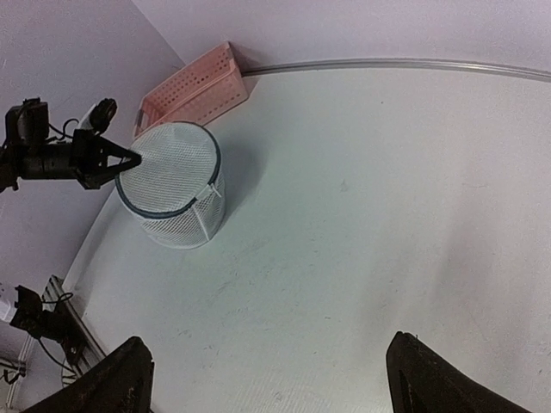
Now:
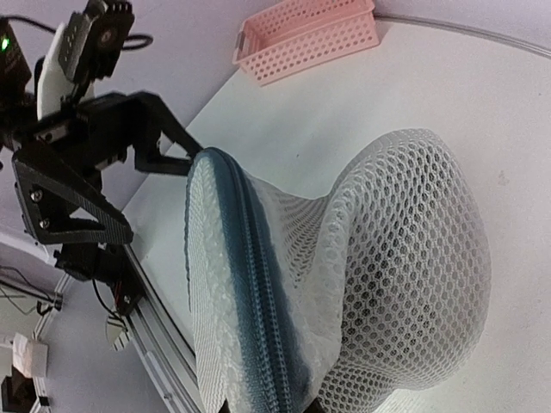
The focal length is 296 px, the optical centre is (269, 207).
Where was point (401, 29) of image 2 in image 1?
[266, 80]
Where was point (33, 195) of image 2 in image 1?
moved
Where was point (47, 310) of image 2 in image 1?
[14, 379]
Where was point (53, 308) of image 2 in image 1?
[19, 375]
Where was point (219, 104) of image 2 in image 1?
hidden
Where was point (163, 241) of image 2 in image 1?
[96, 298]
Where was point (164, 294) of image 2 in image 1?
[102, 341]
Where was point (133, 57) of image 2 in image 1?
hidden
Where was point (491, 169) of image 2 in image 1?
[334, 180]
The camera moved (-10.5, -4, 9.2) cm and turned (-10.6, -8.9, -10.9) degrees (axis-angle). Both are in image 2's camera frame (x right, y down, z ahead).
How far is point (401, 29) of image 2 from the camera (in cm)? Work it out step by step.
Same point in image 1: (266, 80)
Lens distortion: too large to triangulate
Depth ≈ 47.2 cm
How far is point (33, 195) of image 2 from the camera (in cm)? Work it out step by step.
Same point in image 1: it moved, so can't triangulate
Depth ≈ 13.2 cm
